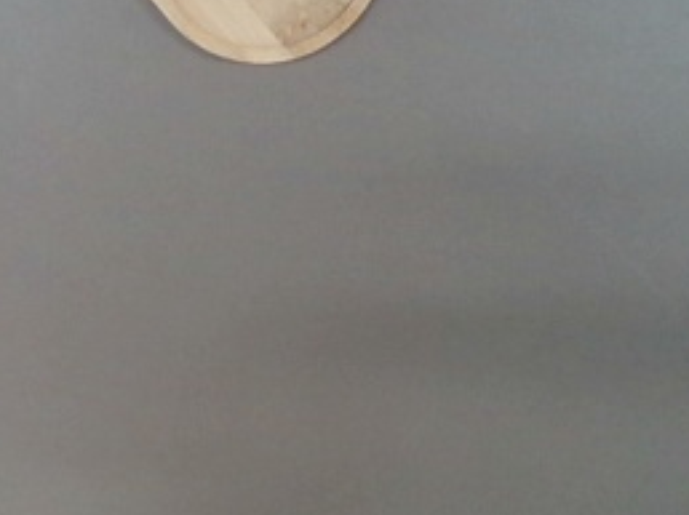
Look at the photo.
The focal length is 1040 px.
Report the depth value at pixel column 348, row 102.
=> 0.606 metres
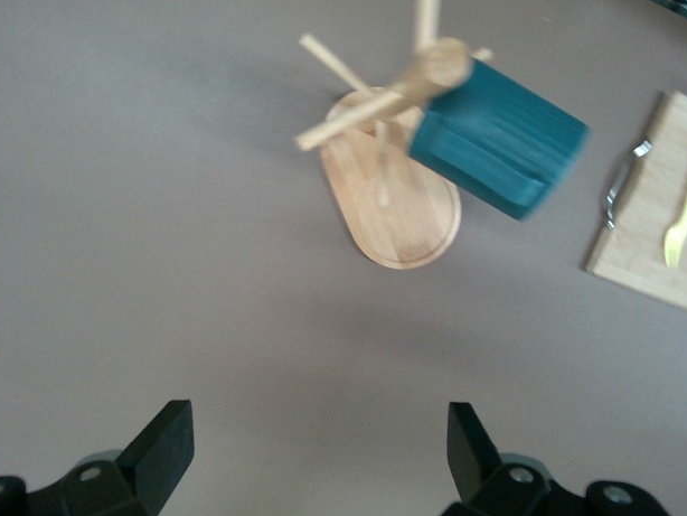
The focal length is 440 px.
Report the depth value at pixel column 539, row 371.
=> 0.596 metres
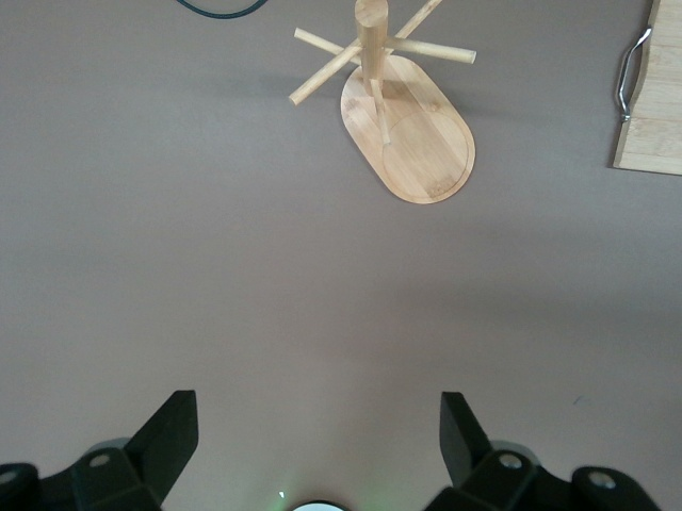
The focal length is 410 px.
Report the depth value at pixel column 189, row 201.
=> 0.627 metres
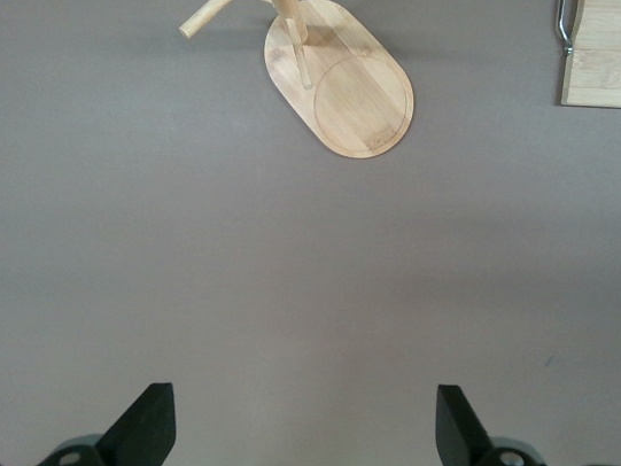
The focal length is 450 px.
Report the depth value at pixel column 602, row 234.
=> 0.590 metres
